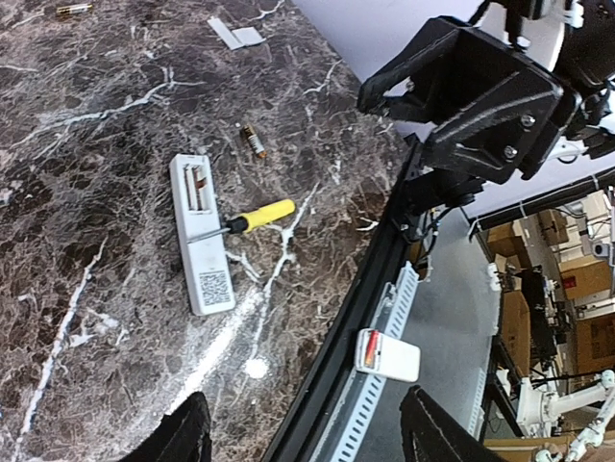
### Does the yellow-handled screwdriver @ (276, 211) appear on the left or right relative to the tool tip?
left

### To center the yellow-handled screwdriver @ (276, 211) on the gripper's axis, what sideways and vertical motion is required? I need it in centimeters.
left: 2.9 centimeters / down: 3.4 centimeters

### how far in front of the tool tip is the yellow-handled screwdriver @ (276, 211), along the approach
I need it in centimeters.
about 26.4 centimeters

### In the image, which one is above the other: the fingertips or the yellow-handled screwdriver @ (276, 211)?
the yellow-handled screwdriver @ (276, 211)

